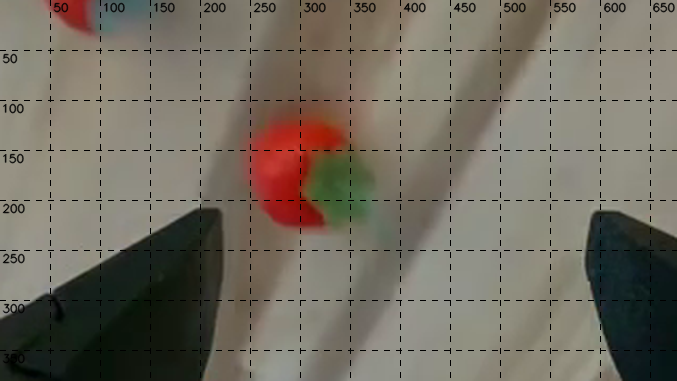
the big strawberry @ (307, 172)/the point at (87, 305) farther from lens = big strawberry @ (307, 172)
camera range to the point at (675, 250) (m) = 0.090
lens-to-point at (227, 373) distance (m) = 0.310
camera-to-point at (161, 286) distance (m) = 0.079
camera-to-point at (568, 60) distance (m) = 0.234
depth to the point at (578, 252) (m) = 0.261
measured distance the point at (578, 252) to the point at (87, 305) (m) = 0.223
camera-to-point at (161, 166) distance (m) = 0.275
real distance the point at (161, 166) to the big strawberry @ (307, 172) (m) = 0.075
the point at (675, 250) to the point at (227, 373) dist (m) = 0.249
